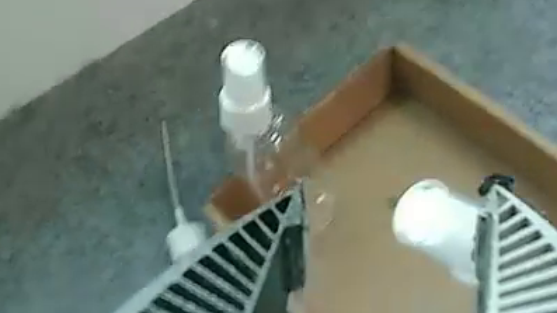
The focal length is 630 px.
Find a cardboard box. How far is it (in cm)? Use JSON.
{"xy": [378, 305], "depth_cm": 33.9}
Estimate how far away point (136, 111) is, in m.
0.455
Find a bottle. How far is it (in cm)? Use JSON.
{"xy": [270, 153], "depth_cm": 30.7}
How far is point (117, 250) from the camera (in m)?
0.397
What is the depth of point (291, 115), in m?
0.422
